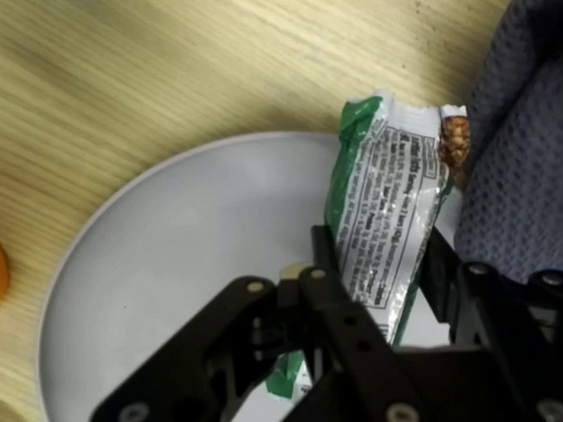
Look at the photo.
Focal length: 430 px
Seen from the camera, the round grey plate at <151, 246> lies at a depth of 22.6 centimetres.
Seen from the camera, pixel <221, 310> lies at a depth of 11.0 centimetres.
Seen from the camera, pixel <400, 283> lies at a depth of 15.4 centimetres.
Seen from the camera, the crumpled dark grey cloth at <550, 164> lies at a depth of 17.1 centimetres.
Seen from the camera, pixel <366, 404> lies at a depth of 7.1 centimetres.
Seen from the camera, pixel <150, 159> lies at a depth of 21.9 centimetres.
